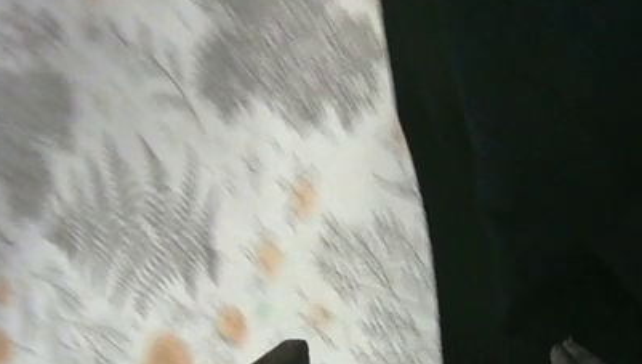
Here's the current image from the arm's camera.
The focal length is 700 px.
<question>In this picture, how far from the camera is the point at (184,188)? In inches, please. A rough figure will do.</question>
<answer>Roughly 15 in from the viewpoint.</answer>
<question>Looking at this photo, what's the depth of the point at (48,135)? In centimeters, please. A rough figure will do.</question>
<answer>I'd estimate 46 cm.</answer>
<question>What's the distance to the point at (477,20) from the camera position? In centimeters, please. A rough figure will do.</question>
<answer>I'd say 21 cm.</answer>
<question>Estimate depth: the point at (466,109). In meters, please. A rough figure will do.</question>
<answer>Roughly 0.22 m from the viewpoint.</answer>
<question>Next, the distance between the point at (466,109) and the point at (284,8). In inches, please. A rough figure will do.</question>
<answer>Somewhere around 6 in.</answer>
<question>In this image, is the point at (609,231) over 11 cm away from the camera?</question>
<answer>Yes</answer>
